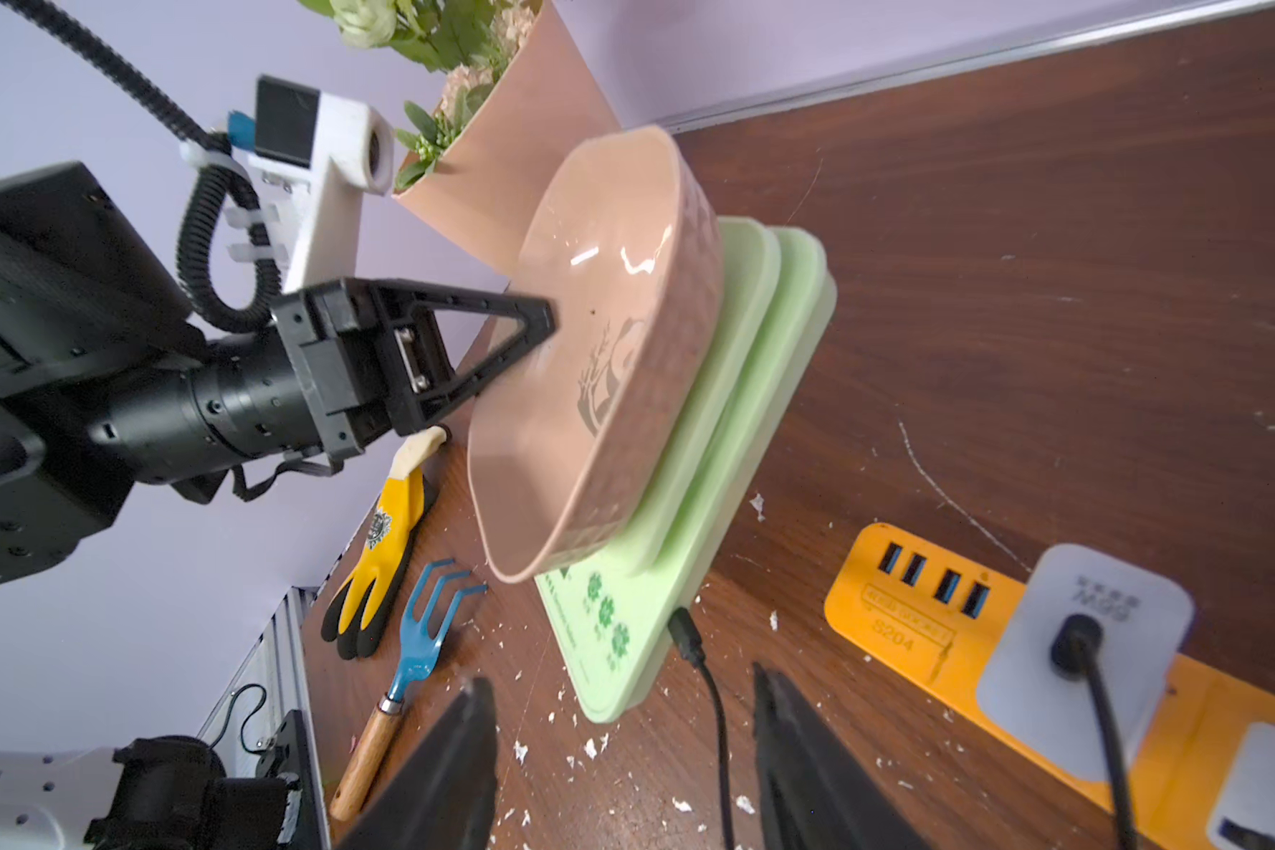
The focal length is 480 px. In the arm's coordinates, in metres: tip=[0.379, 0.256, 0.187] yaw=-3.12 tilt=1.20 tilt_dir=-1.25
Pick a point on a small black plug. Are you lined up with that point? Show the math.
Small black plug: at (1081, 631)
Spot straight below the gripper: (866, 770)
Error right in the picture ~ 0.077 m
Error up in the picture ~ 0.018 m
Picture right, in the arm's axes = (cos(yaw), sin(yaw)) = (cos(-3.12), sin(-3.12)) = (-1.000, -0.022)
Picture up, in the arm's axes = (-sin(yaw), cos(yaw)) = (0.022, -1.000)
Move = error right * picture right + error up * picture up = 0.077 * (-1.000, -0.022) + 0.018 * (0.022, -1.000) = (-0.077, -0.020) m
Target = tip + move = (0.379, 0.256) + (-0.077, -0.020) = (0.302, 0.236) m
Distance to move = sqrt((-0.077)**2 + (-0.020)**2) = 0.080 m
Lined up (within 0.02 m)? 0.080 >= 0.02, so no
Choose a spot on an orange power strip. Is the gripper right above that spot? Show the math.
Orange power strip: at (919, 604)
Spot straight below the gripper: (866, 770)
Error right in the picture ~ 0.042 m
Error up in the picture ~ 0.047 m
Picture right, in the arm's axes = (cos(yaw), sin(yaw)) = (cos(-3.12), sin(-3.12)) = (-1.000, -0.022)
Picture up, in the arm's axes = (-sin(yaw), cos(yaw)) = (0.022, -1.000)
Move = error right * picture right + error up * picture up = 0.042 * (-1.000, -0.022) + 0.047 * (0.022, -1.000) = (-0.041, -0.048) m
Target = tip + move = (0.379, 0.256) + (-0.041, -0.048) = (0.338, 0.208) m
Distance to move = sqrt((-0.041)**2 + (-0.048)**2) = 0.063 m
Lined up (within 0.02 m)? 0.063 >= 0.02, so no
